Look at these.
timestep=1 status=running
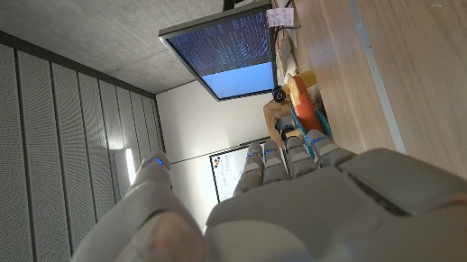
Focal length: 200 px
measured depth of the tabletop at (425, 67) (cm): 18
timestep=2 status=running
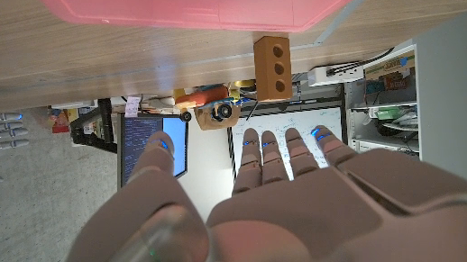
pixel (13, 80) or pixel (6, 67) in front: pixel (6, 67)
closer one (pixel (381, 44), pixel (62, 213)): pixel (381, 44)
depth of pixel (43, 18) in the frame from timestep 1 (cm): 116
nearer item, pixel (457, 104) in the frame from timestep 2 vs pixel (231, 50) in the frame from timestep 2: pixel (231, 50) in the frame from timestep 2
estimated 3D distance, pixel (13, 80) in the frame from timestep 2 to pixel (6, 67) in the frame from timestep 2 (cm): 9
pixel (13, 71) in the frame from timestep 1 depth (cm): 118
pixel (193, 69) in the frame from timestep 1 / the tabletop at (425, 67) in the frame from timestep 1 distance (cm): 79
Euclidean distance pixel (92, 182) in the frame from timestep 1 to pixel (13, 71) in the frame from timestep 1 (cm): 81
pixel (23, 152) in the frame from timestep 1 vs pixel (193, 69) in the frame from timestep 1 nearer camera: pixel (193, 69) in the frame from timestep 1
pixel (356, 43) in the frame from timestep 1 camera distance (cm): 28
